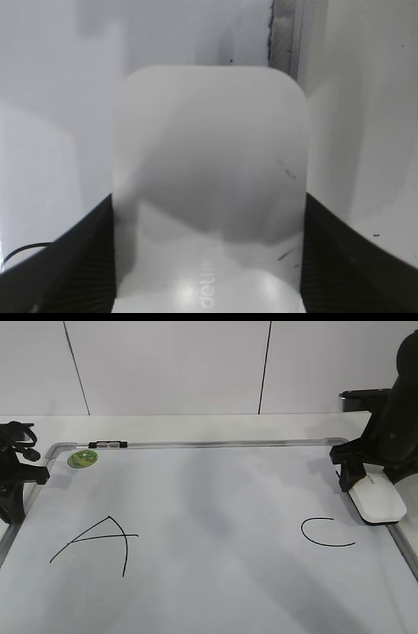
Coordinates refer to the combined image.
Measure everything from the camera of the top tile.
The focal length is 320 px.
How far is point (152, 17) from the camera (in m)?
0.154
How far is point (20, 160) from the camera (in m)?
0.170
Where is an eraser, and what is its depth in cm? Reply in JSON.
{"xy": [209, 163], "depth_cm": 9.8}
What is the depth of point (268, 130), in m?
0.098
